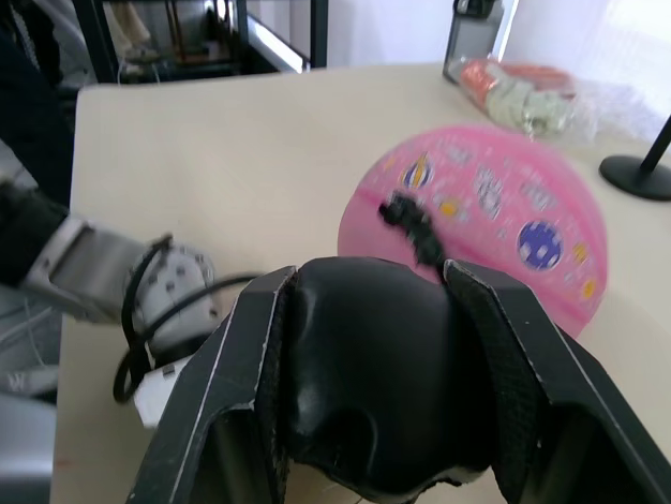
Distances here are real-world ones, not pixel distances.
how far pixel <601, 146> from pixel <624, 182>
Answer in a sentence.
The real-world distance between pixel <601, 146> and pixel <624, 182> is approximately 0.126 metres.
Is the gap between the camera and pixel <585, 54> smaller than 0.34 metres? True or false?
false
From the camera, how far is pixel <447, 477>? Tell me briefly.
The distance from the camera to pixel <447, 477> is 0.066 metres.
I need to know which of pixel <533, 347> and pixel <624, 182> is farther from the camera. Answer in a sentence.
Of the two, pixel <533, 347> and pixel <624, 182>, the farther is pixel <624, 182>.
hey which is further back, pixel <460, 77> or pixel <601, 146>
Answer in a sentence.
Looking at pixel <460, 77> and pixel <601, 146>, the one further back is pixel <460, 77>.
